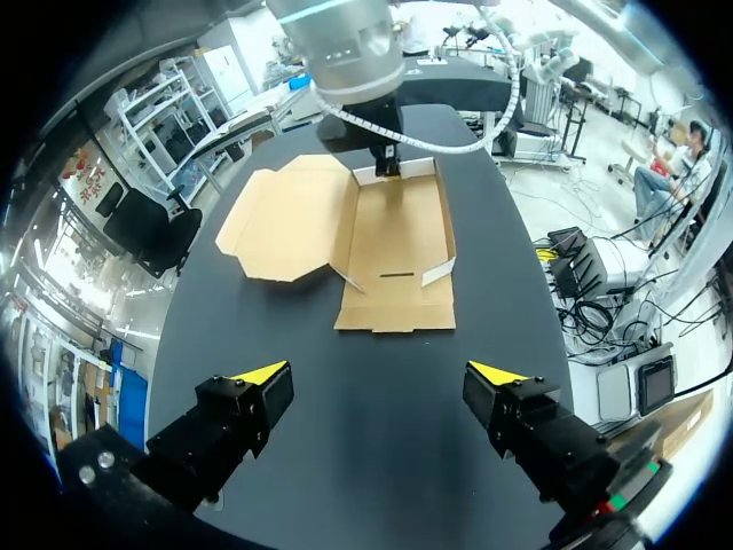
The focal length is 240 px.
Q1. Is point (490, 189) located more distant from the camera compared to point (219, 364)?
A1. Yes

Q2. Is point (343, 466) located more distant from the camera compared to point (318, 194)?
A2. No

Q3. Is point (372, 427) located more distant from the camera compared to point (505, 217)?
A3. No

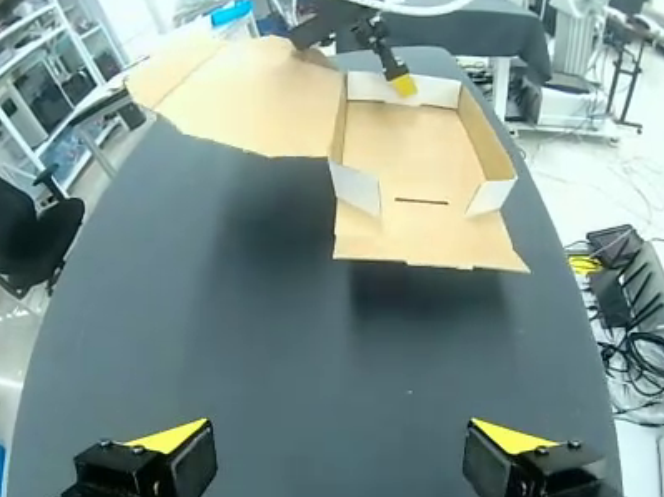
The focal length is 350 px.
Q4. Is point (558, 195) located more distant from the camera compared to point (255, 411)?
A4. Yes

Q5. Is point (516, 373) located more distant from the camera compared to point (488, 85)?
A5. No

Q6. Is point (456, 414) located more distant from the camera compared to point (518, 127)?
A6. No

